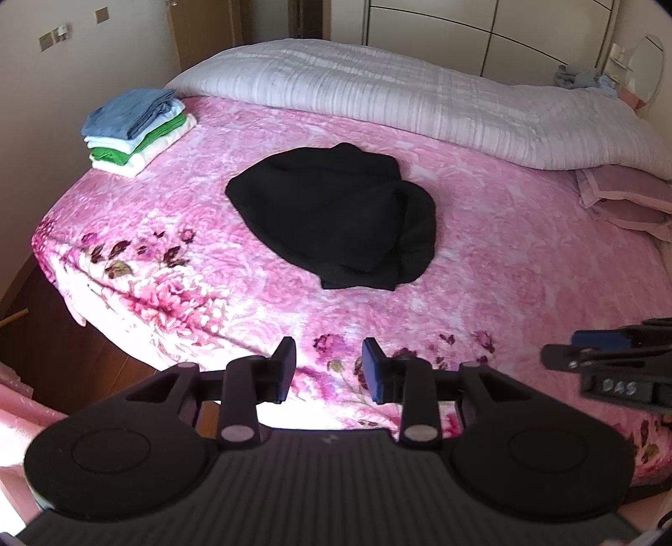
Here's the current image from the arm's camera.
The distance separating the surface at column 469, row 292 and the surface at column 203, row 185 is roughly 66.9 centimetres.
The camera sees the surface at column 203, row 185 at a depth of 73.8 centimetres.
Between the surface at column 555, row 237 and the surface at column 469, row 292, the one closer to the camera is the surface at column 469, row 292.
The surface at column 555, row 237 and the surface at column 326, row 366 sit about 69.1 centimetres from each other.
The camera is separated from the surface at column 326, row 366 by 48.1 centimetres.
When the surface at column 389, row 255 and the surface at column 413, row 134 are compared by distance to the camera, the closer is the surface at column 389, row 255.
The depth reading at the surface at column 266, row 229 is 63.8 centimetres.
